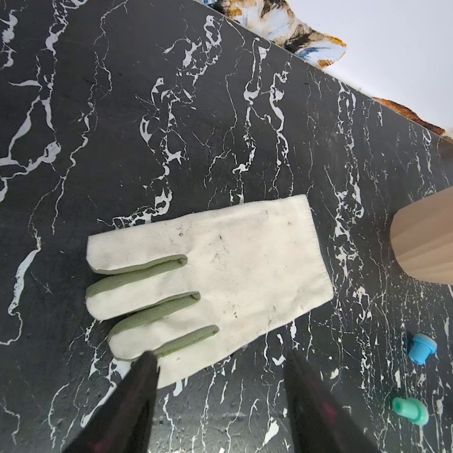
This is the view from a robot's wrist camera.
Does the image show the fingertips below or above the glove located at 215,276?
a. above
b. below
b. below
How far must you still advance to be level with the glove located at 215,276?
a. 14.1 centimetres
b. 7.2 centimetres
a. 14.1 centimetres
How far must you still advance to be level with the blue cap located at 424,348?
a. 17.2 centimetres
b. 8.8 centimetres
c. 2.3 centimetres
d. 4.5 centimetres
a. 17.2 centimetres
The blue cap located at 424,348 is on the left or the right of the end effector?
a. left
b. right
b. right
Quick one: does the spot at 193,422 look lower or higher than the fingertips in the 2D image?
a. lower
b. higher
a. lower
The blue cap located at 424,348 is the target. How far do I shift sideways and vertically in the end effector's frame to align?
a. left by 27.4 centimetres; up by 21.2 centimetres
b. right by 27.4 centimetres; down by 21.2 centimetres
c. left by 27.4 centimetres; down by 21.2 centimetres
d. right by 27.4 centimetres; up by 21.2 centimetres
b. right by 27.4 centimetres; down by 21.2 centimetres
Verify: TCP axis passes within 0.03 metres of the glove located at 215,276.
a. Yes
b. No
b. No
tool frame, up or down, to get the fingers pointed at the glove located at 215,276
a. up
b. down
b. down
